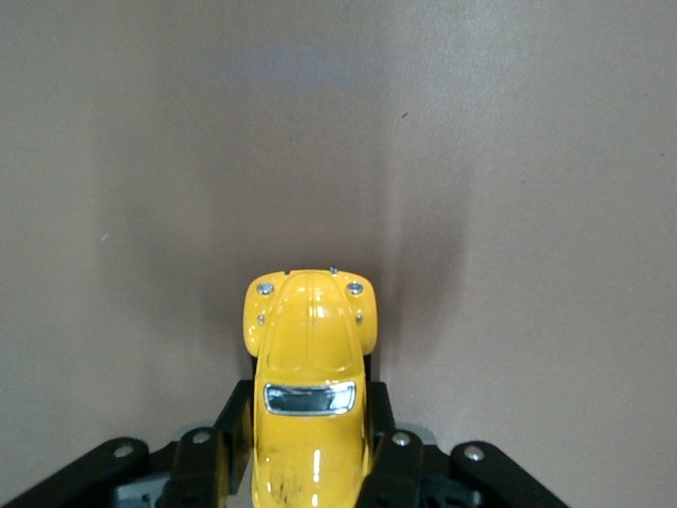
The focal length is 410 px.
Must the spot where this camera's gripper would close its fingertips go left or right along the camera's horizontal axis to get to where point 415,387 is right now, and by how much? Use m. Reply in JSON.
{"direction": "right", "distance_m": 0.040}

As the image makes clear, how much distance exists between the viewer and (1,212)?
0.522 ft

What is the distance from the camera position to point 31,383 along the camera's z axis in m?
0.169

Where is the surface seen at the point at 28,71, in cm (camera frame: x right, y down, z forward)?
(-11.6, -6.8, 15.1)

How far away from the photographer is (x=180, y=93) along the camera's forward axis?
5.86 inches

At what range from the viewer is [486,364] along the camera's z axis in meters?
0.157

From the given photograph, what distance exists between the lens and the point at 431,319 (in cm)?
15.6

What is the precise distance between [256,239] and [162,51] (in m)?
0.076

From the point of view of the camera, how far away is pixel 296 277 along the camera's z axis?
14.2cm

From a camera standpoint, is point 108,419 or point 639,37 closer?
point 639,37

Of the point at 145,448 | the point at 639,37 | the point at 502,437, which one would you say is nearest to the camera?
the point at 145,448

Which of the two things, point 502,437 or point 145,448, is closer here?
point 145,448

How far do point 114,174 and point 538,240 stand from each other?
0.161 metres

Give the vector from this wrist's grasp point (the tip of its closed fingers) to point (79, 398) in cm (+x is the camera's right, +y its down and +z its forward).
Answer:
(-9.8, 0.0, 0.5)

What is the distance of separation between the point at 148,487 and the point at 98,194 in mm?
107

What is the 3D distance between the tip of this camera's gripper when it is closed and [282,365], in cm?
4.1

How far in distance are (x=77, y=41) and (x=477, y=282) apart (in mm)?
172

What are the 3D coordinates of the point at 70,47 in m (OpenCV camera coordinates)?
(-0.099, -0.077, 0.149)

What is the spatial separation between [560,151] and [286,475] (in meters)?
0.143

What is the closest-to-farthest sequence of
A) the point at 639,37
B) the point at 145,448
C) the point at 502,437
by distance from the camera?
the point at 145,448 → the point at 639,37 → the point at 502,437

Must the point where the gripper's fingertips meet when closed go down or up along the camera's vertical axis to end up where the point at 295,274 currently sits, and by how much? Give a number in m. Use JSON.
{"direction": "up", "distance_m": 0.053}

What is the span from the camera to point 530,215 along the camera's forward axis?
0.148 metres

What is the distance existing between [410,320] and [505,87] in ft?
0.296

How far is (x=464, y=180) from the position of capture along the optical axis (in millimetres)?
148

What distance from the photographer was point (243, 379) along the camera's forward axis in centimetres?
16.3

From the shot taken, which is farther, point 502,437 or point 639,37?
point 502,437

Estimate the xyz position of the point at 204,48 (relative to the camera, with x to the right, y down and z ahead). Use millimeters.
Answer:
(-49, -75, 146)
